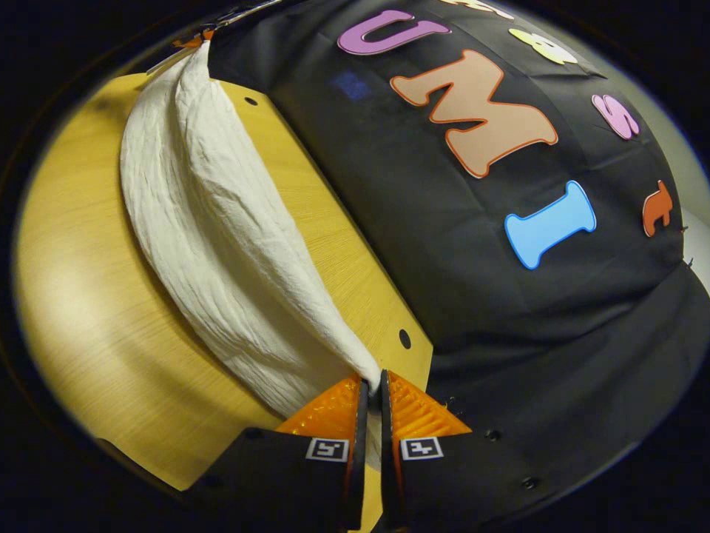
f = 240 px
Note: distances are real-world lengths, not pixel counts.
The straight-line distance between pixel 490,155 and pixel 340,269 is 45.9 cm.
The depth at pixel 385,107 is 47.0 cm.
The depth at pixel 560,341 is 55.5 cm.
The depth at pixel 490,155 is 42.8 cm.
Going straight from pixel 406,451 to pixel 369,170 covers 61.6 cm.
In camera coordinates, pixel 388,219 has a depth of 60.0 cm.
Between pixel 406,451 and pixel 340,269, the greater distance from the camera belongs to pixel 340,269.
